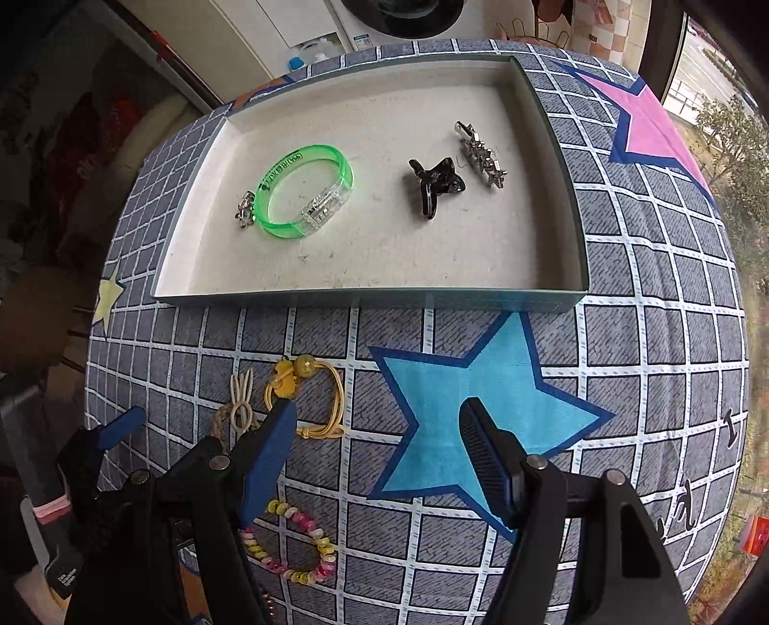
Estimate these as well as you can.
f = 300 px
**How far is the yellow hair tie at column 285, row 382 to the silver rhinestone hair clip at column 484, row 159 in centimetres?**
18.1

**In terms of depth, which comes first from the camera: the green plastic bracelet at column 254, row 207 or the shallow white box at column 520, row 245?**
shallow white box

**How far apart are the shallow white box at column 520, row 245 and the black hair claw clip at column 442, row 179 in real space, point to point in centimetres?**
5.8

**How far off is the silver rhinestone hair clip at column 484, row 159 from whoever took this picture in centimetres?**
15.0

